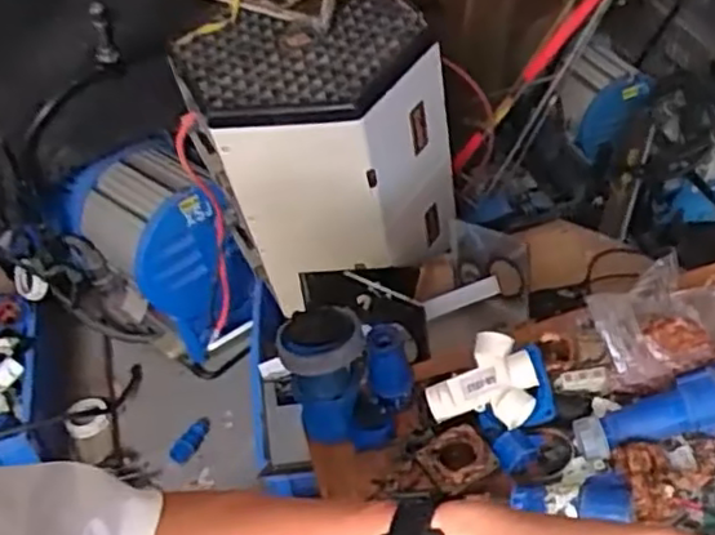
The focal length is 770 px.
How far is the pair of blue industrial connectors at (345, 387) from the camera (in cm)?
105.6
